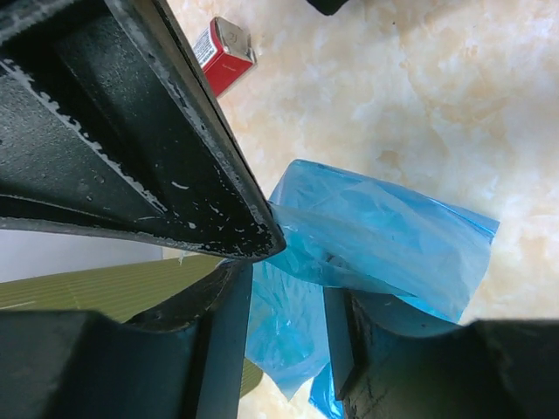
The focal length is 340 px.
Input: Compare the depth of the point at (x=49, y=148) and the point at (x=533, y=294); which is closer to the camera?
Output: The point at (x=49, y=148).
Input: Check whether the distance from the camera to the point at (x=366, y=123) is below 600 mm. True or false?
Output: True.
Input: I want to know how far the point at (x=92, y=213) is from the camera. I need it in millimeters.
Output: 87 mm.
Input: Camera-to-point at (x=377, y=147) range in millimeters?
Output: 308 mm.
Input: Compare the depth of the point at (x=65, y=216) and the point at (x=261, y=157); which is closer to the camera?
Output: The point at (x=65, y=216).
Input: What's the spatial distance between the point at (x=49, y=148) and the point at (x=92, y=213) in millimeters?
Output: 19 mm.
